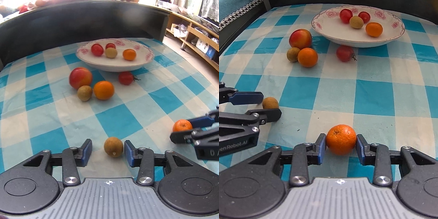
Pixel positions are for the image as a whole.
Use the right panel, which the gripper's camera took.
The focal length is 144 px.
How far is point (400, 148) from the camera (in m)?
0.158
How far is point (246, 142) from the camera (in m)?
0.104
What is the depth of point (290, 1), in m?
0.359
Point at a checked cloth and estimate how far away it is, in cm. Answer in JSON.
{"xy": [374, 93], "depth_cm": 20.0}
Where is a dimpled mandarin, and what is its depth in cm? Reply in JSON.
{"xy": [341, 142], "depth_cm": 12.7}
